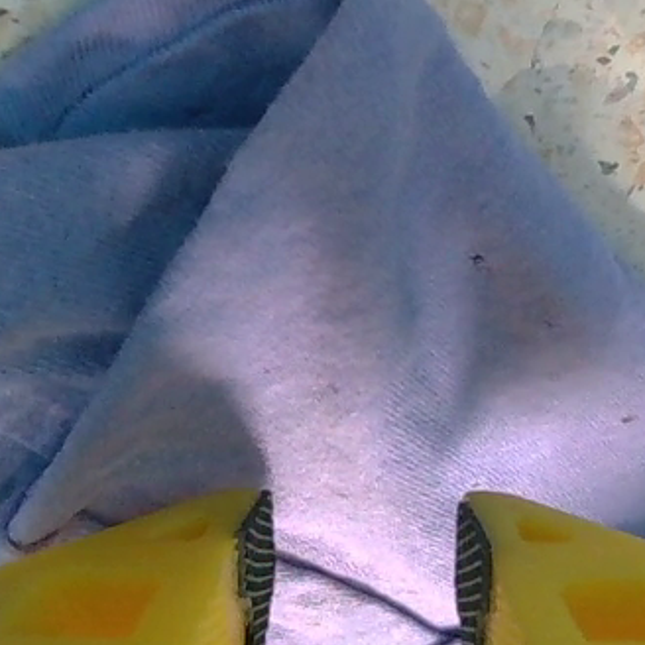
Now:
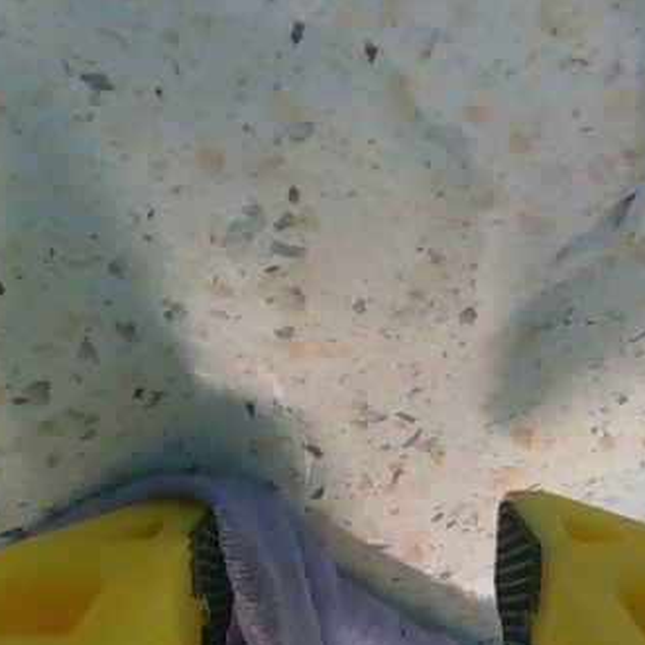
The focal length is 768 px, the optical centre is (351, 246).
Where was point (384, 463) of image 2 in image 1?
hidden
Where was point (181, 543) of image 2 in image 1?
on the gripper
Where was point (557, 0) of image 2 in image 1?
out of view
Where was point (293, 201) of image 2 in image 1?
out of view
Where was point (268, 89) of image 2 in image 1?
out of view
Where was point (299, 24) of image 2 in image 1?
out of view
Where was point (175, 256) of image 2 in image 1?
out of view
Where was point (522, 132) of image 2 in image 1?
out of view
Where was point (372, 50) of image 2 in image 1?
out of view
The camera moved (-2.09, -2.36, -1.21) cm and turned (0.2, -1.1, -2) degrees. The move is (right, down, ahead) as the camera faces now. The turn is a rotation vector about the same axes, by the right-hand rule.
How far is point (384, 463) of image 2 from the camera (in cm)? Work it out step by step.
Match in image 1: hidden, so can't triangulate
Estimated depth: about 9.8 cm
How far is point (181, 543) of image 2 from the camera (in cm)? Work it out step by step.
Match in image 1: it moves with the camera, so can't triangulate
Estimated depth: about 7.4 cm
